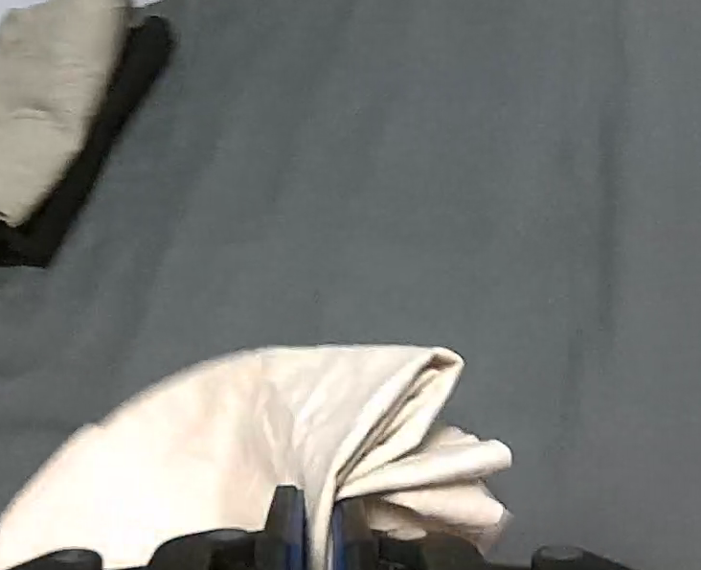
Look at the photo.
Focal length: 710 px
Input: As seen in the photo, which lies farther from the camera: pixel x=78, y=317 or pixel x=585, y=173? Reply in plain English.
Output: Looks like pixel x=78, y=317.
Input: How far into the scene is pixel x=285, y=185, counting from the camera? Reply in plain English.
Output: Maybe 33.6 cm.
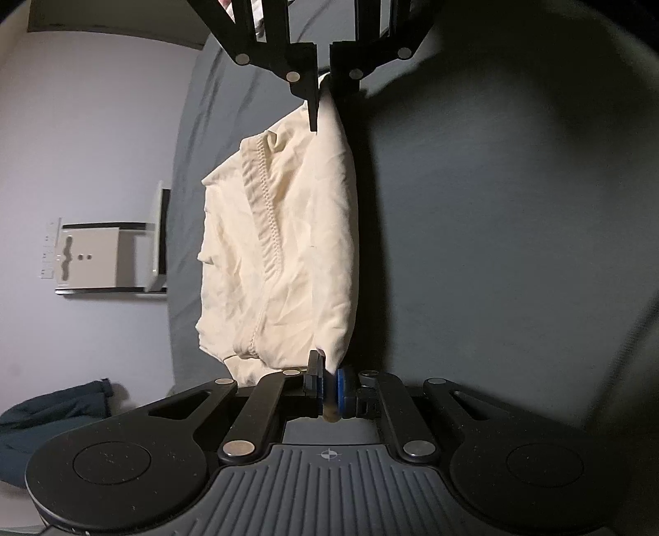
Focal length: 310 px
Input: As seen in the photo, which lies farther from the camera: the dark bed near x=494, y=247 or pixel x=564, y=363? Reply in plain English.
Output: Looks like the dark bed near x=494, y=247.
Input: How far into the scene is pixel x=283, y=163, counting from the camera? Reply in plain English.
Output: Maybe 17.7 cm.
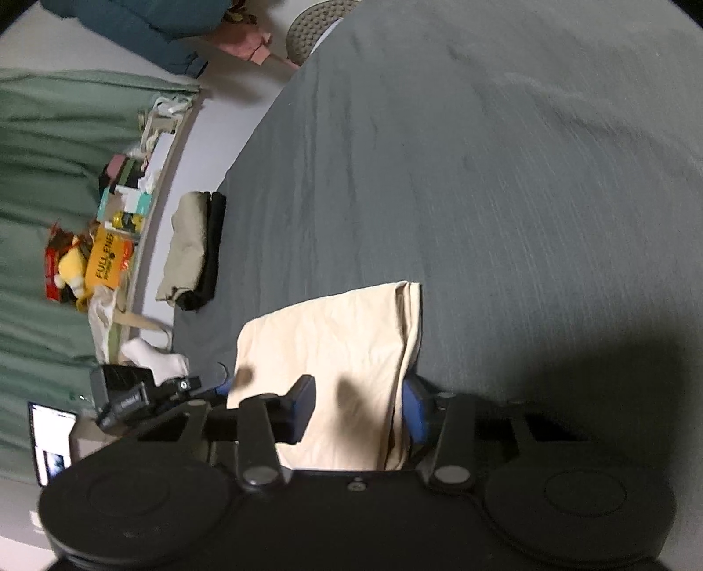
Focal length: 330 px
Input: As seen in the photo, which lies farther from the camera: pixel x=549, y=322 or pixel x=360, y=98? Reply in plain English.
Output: Looks like pixel x=360, y=98.
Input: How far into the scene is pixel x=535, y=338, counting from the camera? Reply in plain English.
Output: Maybe 10.8 cm.
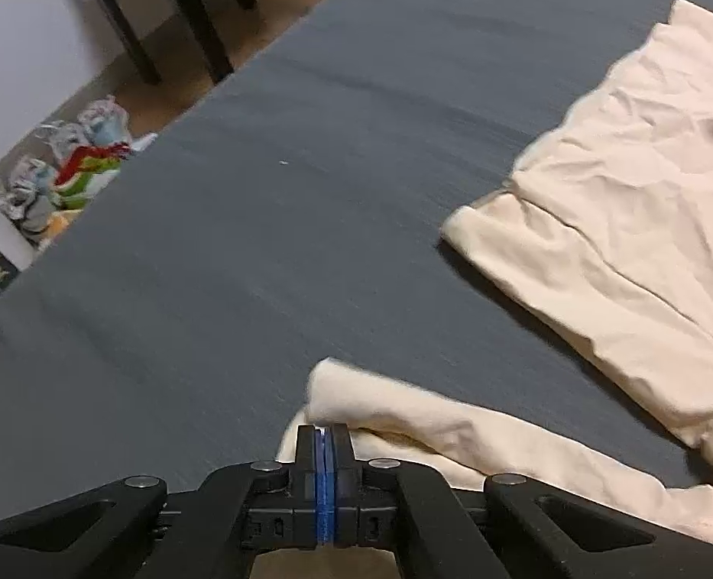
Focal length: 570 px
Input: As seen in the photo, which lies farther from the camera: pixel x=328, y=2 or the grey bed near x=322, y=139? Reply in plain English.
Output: Looks like pixel x=328, y=2.
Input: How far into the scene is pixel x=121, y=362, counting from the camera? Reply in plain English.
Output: Maybe 20.6 cm.
